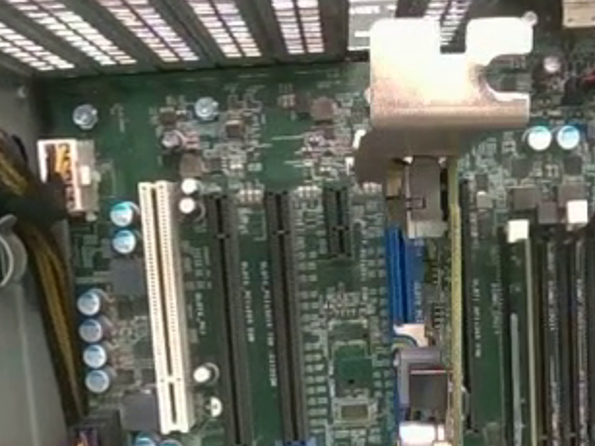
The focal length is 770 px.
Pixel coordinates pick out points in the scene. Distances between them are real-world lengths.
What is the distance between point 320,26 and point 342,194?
5.8cm

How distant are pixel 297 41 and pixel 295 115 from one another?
0.032 meters

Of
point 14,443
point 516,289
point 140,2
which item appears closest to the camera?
point 140,2

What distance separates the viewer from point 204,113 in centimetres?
27.3

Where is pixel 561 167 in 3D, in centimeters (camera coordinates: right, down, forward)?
(9.3, -1.9, 26.5)

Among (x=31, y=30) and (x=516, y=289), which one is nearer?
(x=31, y=30)

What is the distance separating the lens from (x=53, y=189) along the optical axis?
0.757ft

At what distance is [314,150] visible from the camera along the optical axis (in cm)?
27.1

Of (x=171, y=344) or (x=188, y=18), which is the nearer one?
(x=188, y=18)

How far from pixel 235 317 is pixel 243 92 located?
0.255 ft

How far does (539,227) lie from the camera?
251 mm

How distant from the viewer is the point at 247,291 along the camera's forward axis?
270 mm

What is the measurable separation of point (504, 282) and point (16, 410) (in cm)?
16.6

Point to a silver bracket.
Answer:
(438, 80)

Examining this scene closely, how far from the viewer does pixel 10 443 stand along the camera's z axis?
23.3 cm

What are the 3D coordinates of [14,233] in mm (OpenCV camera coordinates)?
(-86, 4, 243)

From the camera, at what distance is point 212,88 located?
0.275 metres

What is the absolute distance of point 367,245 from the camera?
26.9 cm
